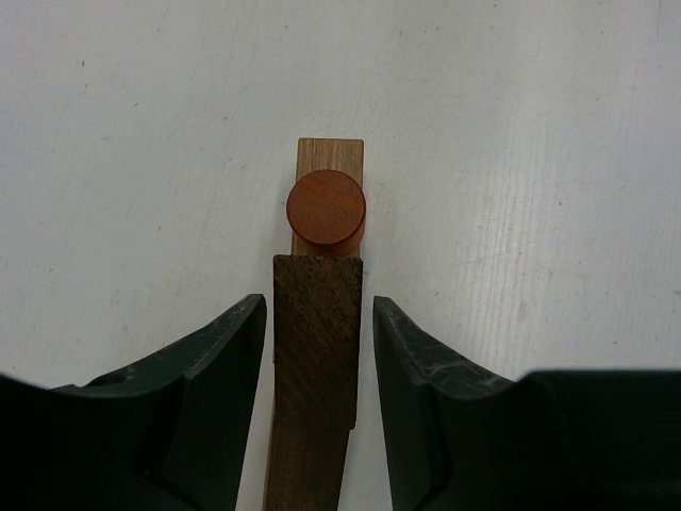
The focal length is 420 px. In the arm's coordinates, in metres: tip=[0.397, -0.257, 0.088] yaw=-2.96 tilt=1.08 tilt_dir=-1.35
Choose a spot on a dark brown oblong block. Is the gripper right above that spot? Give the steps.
Dark brown oblong block: at (317, 290)
Spot straight below the gripper: (317, 306)
Error right in the picture ≈ 0.001 m
Error up in the picture ≈ 0.004 m
Picture right, in the arm's axes = (cos(yaw), sin(yaw)) = (cos(-2.96), sin(-2.96)) = (-0.984, -0.181)
Picture up, in the arm's axes = (-sin(yaw), cos(yaw)) = (0.181, -0.984)
Move = error right · picture right + error up · picture up = 0.001 · (-0.984, -0.181) + 0.004 · (0.181, -0.984) = (0.000, -0.004) m
New position = tip + move = (0.397, -0.257) + (0.000, -0.004) = (0.397, -0.261) m
Length of the move = √(0.000² + (-0.004)²) = 0.004 m
Lined up (within 0.02 m)? 0.004 < 0.02, so yes
